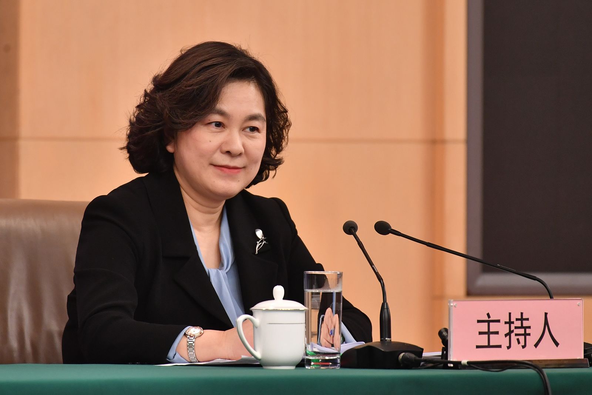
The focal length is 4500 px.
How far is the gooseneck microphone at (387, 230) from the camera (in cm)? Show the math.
Edges: (374, 224), (551, 290)
Actual size across the line of sight ~ 29.6 cm
Apparent size = sqrt((551 - 374)**2 + (290 - 224)**2) = 189 px
Distance = focal length * actual size / apparent size = 4500 * 29.6 / 189 = 704.8 cm
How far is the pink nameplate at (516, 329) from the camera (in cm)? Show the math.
Edges: (448, 330), (583, 329)
Actual size across the line of sight ~ 20.5 cm
Apparent size = sqrt((583 - 448)**2 + (330 - 329)**2) = 135 px
Distance = focal length * actual size / apparent size = 4500 * 20.5 / 135 = 683.3 cm
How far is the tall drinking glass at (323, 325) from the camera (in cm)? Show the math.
Edges: (323, 271), (323, 368)
Actual size across the line of sight ~ 15.0 cm
Apparent size = 368 - 271 = 97 px
Distance = focal length * actual size / apparent size = 4500 * 15.0 / 97 = 695.9 cm
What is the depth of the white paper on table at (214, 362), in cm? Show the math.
Edges: (157, 365), (259, 363)
Actual size across the line of sight ~ 15.6 cm
Apparent size = sqrt((259 - 157)**2 + (365 - 363)**2) = 102 px
Distance = focal length * actual size / apparent size = 4500 * 15.6 / 102 = 688.2 cm
